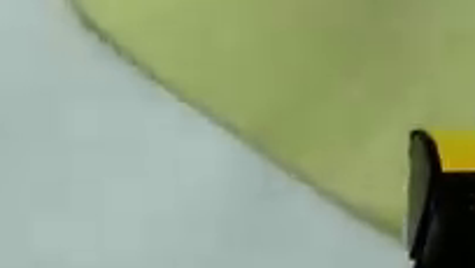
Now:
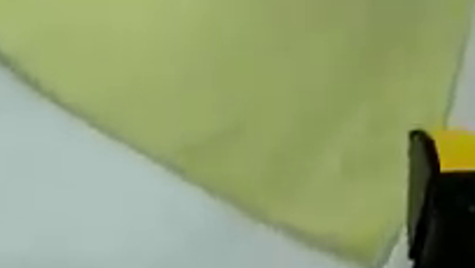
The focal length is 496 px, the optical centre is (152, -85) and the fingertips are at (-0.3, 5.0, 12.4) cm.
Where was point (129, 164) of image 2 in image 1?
[211, 139]
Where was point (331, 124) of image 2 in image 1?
[382, 119]
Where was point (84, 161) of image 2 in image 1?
[171, 131]
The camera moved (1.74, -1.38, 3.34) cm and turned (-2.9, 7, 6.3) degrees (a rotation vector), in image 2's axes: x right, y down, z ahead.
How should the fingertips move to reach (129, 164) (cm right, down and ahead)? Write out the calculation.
In image 1: (211, 139)
Lens distortion: too large to triangulate
Estimated depth ~ 17.7 cm
Right of the camera ~ -0.9 cm
Down from the camera ~ 9.8 cm
Offset = (right, down, depth) - fingertips = (-0.9, 9.8, 17.7) - (-0.3, 5.0, 12.4) = (-0.6, 4.8, 5.3) cm
Between the fingers? no
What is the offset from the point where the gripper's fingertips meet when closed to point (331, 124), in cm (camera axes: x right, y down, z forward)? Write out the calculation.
In image 1: (382, 119)
Lens distortion: noticeable, but triangulation still works here
Corrected for the turn = (382, 119) rotated by (2.9, -7, -6.3) degrees = (327, 60)
Shift in y = 60 - 124 = -64 px
Pixels from centre = 60 - (-85) = 145 px
Depth = (focal length * move down - pixels from centre * move ahead) / shift = (496 * (-1.38) - 145 * 3.34) / (-64) = (-684.48 - 484.3) / (-64) = -1168.78 / (-64) = 18.3 cm
Right of the camera ~ 7.4 cm
Down from the camera ~ 8.7 cm
Offset = (right, down, depth) - fingertips = (7.4, 8.7, 18.3) - (-0.3, 5.0, 12.4) = (7.7, 3.7, 5.9) cm
Between the fingers? no
